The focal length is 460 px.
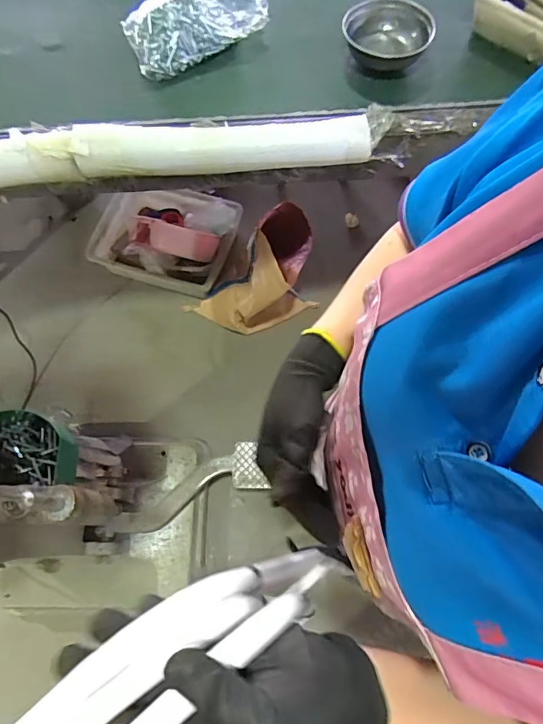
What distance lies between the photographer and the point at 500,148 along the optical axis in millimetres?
259

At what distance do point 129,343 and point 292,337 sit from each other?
593mm

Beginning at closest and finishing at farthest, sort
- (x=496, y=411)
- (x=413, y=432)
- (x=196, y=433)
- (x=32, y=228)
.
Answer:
(x=496, y=411)
(x=413, y=432)
(x=196, y=433)
(x=32, y=228)

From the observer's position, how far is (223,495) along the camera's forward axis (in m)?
1.422

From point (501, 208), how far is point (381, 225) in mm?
1672

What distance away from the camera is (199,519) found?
1.372 m

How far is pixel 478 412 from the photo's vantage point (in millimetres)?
222

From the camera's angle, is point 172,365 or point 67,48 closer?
point 67,48

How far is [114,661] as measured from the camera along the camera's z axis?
0.265 meters

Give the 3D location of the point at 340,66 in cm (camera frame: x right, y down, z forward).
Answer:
(14.1, -60.3, 94.5)

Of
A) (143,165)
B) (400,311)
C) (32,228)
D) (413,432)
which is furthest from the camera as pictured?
(32,228)

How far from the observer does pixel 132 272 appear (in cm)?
166.1

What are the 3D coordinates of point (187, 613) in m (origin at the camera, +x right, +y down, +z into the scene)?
(-0.052, 0.155, 0.288)

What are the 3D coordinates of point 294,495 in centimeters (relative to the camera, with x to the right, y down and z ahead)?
(1.8, 9.8, 34.3)

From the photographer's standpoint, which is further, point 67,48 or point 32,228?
point 32,228

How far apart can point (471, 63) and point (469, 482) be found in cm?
89.7

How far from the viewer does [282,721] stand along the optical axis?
0.240m

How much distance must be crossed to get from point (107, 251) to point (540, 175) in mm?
1786

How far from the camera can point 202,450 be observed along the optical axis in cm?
145.4

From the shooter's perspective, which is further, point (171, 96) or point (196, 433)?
point (196, 433)

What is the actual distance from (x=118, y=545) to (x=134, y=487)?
16.3 centimetres

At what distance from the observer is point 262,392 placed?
168.0 centimetres
